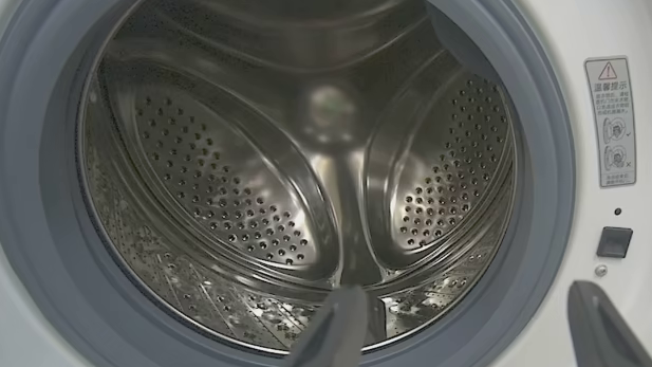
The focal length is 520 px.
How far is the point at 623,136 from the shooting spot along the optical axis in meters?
0.280

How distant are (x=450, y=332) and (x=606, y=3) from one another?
0.773 ft

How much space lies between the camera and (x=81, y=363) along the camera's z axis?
34.1 cm

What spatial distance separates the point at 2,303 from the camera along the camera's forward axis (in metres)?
0.336

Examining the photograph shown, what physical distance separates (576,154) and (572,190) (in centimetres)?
2.2

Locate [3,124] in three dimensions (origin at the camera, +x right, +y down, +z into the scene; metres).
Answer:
(-0.156, -0.028, 0.305)

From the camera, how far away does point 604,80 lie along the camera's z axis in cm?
27.1

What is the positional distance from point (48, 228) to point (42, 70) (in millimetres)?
86

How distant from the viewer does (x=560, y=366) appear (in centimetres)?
32.5

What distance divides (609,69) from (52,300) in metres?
0.341

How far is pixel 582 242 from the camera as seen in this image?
0.994 ft

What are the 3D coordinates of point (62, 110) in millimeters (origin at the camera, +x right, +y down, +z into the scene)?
(-136, -37, 323)

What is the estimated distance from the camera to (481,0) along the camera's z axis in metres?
0.264

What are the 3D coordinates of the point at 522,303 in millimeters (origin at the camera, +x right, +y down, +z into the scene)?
(127, 78, 315)

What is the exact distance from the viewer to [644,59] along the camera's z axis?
10.36 inches

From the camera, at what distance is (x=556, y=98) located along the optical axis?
0.274 meters
